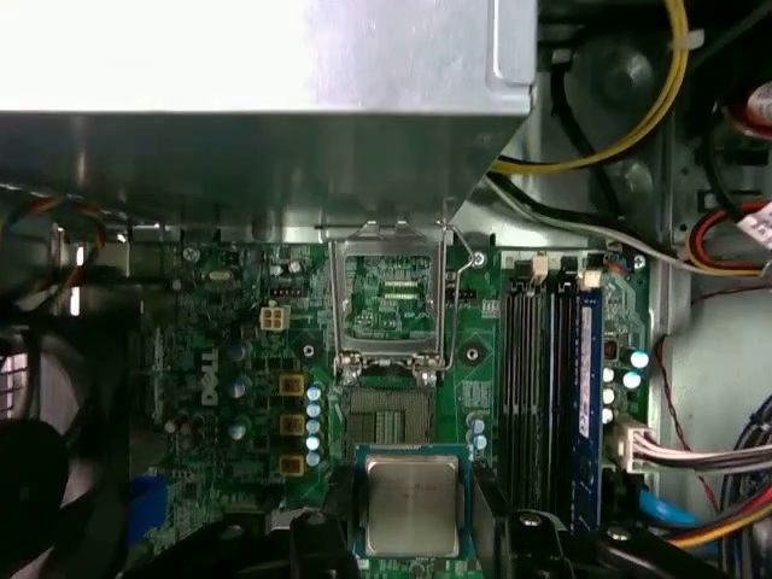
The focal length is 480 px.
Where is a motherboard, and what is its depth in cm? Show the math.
Position in the image: (302, 361)
Edge pixels: (140, 408), (645, 408)
Size in the image = 645 - 140 = 505 px
Actual size ≈ 23.5 cm
Distance = focal length * actual size / size in the image = 480 * 23.5 / 505 = 22.3 cm
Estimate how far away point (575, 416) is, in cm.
20.5
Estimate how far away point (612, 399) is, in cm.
20.7
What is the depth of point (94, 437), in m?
0.164
